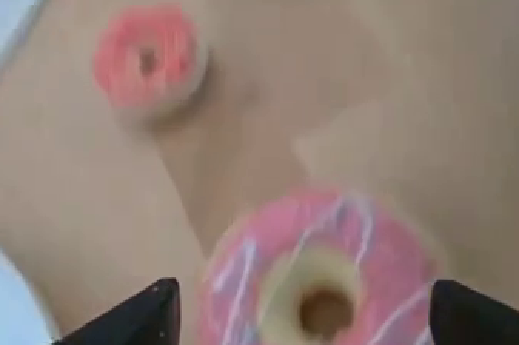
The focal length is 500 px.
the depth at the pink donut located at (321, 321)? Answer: About 164 mm from the camera.
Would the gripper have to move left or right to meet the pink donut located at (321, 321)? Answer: Should be right.
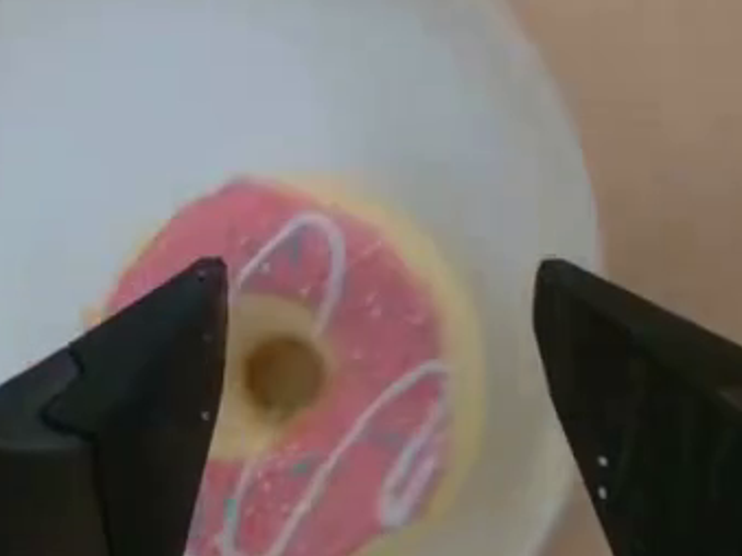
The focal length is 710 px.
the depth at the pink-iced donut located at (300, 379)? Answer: About 144 mm from the camera.
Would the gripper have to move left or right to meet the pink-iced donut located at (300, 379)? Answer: Should be left.
